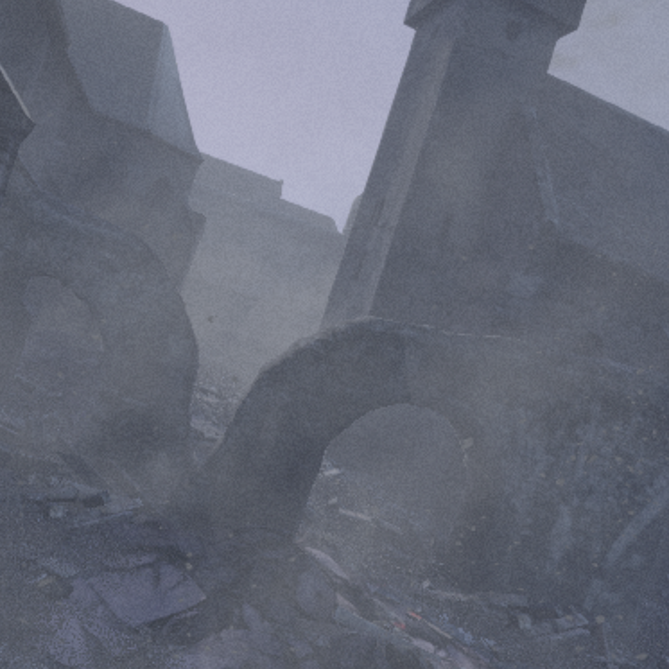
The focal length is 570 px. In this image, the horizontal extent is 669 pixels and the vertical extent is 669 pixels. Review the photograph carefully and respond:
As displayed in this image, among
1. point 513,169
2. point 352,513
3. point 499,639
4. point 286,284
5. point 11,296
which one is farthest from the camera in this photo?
point 286,284

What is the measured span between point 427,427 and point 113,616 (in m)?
11.0

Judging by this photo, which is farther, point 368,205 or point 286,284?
point 286,284

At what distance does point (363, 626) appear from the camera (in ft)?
24.9

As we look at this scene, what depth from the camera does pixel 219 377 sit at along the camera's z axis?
20.5 meters

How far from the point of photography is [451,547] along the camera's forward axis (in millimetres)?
10590

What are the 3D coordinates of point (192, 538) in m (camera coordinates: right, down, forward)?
(-2.00, 2.76, 8.29)

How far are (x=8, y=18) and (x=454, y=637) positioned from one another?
11.0m

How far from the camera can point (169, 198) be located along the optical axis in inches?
790

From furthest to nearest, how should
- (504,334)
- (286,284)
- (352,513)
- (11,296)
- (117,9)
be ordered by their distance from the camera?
(286,284) > (117,9) > (504,334) > (352,513) > (11,296)

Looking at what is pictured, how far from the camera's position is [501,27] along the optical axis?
15.7 m

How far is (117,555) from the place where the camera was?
287 inches

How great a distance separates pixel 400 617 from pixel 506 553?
84.9 inches

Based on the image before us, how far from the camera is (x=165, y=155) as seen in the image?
753 inches

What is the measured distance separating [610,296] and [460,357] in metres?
7.57

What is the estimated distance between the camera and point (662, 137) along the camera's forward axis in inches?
778

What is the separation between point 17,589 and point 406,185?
1275cm

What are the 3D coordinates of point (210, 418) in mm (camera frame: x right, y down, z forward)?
(-3327, 2129, 15397)

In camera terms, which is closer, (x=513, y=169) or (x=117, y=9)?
(x=513, y=169)

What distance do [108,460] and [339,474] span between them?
21.7 ft

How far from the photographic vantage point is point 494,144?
52.8 ft

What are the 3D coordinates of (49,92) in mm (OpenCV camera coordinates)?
(-6916, -5867, 12642)

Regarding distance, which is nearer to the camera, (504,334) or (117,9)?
(504,334)
